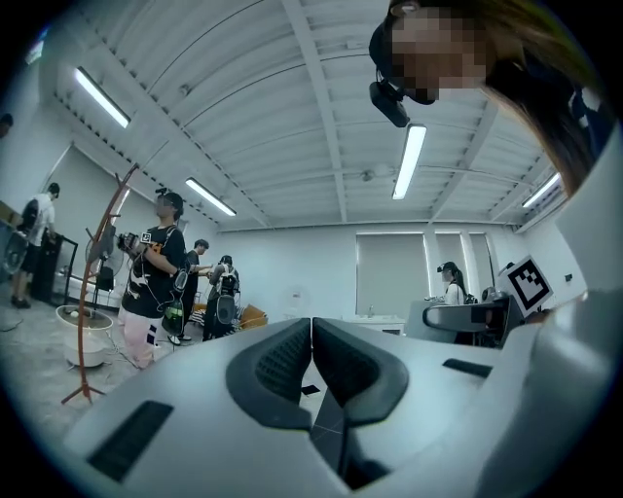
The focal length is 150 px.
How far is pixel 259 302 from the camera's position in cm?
370.6

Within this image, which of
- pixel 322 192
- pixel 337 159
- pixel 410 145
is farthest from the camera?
pixel 322 192

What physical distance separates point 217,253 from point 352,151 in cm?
509.6

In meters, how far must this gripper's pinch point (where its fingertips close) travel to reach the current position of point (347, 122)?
2.243

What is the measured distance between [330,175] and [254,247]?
9.975 feet

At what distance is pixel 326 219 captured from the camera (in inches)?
145.90

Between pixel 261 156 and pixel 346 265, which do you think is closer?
pixel 261 156

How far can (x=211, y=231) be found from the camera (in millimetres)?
4525

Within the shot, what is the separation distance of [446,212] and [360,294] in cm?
287.9

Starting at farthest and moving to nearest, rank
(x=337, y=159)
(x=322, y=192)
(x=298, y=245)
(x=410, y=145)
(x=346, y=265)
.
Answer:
(x=298, y=245) > (x=346, y=265) > (x=322, y=192) > (x=337, y=159) > (x=410, y=145)

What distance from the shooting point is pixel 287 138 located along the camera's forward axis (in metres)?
1.827

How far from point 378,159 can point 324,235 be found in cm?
221.3

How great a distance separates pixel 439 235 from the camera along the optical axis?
115.84 inches

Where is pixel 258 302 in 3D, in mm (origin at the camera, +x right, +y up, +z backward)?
(-1468, -1472, -3711)

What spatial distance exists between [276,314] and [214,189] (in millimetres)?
3343

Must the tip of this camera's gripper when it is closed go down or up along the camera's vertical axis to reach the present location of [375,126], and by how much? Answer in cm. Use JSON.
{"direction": "up", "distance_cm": 165.4}

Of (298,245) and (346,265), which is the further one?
(298,245)

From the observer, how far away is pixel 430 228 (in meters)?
3.059

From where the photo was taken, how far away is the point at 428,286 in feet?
9.035

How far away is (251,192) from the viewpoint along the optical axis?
303.8 cm

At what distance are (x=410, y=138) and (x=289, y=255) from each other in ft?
11.331

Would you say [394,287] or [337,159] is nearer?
[337,159]

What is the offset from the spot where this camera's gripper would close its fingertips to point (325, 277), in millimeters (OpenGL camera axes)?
(300, -661, -3337)

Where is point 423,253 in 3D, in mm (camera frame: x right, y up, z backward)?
(2623, -132, -2986)

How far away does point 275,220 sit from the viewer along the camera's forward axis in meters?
4.153

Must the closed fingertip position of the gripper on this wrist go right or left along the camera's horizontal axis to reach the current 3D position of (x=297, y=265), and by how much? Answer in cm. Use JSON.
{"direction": "left", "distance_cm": 40.1}

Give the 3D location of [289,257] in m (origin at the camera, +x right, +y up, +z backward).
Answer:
(-0.614, -0.252, -3.861)
